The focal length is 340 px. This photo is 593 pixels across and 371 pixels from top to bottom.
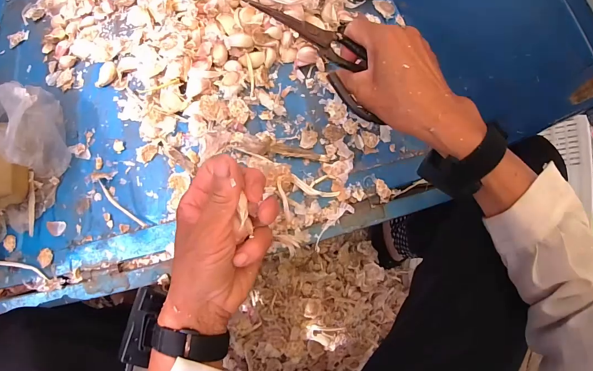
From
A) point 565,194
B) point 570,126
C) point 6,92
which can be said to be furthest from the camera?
point 570,126

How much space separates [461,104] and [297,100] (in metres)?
0.186

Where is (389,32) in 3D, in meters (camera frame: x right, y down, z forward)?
(0.072, -0.116, 0.236)

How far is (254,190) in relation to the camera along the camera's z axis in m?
0.255

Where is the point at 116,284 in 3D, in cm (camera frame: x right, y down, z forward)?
(-17.9, 9.9, 29.7)

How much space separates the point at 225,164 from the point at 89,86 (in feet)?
0.815

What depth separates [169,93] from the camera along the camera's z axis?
327mm

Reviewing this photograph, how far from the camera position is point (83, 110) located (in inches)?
13.06

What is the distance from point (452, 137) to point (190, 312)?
22.6 cm

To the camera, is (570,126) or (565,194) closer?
(565,194)

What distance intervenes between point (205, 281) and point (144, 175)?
6.25 inches

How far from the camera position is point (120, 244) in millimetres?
306

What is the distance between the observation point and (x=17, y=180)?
25.9 centimetres

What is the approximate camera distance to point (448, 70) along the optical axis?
0.368 m

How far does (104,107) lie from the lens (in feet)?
1.098

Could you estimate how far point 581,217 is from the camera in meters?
0.203

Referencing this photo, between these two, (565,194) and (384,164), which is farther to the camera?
(384,164)

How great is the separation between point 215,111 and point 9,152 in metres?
0.218

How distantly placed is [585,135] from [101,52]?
37.68 inches

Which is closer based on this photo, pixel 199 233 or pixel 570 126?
pixel 199 233

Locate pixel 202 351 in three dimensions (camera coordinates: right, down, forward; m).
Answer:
(-0.070, 0.125, 0.229)

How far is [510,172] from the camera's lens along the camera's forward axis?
219 mm

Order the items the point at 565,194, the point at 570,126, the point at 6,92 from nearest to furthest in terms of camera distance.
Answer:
the point at 565,194 < the point at 6,92 < the point at 570,126
